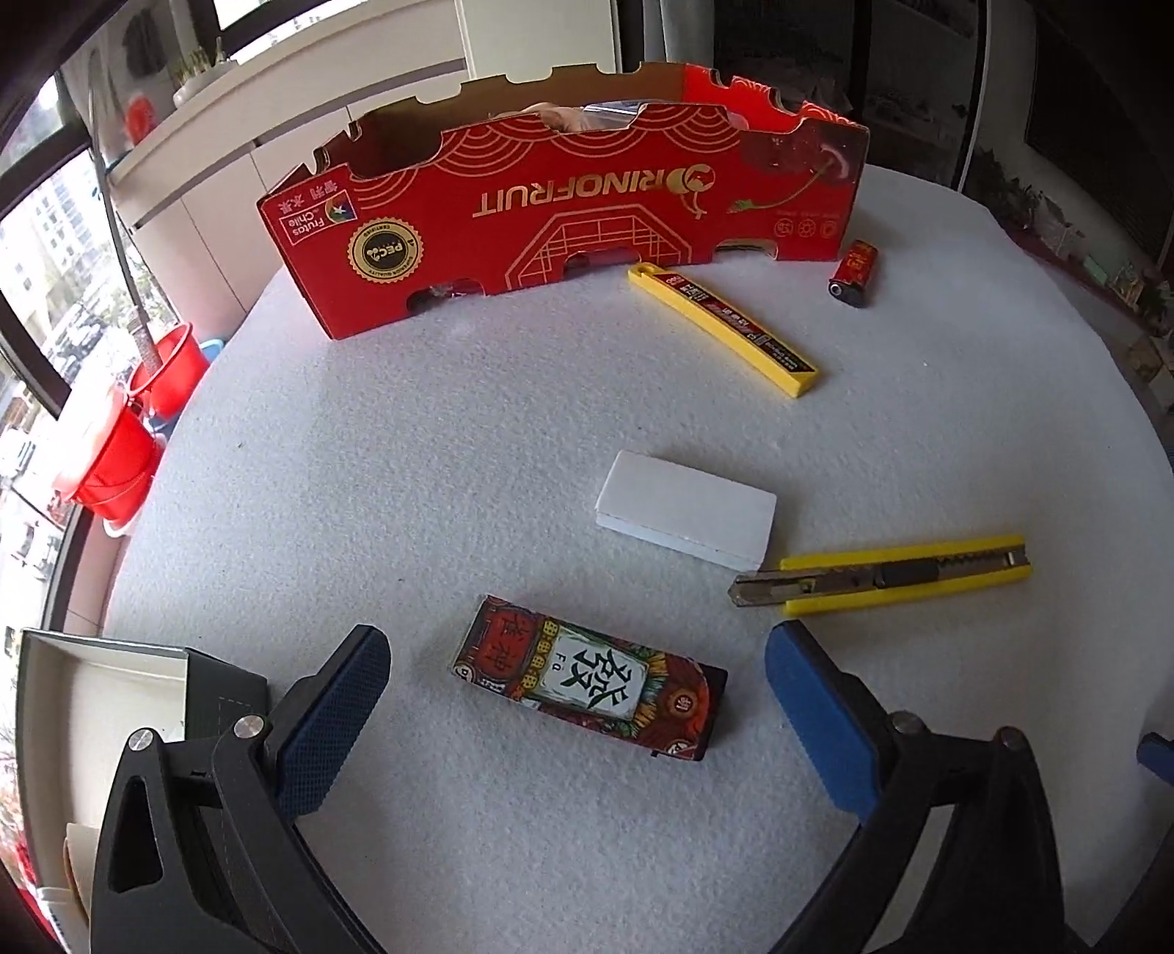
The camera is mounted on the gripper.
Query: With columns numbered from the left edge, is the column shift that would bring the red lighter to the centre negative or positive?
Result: negative
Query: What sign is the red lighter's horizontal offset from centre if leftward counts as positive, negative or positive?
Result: negative
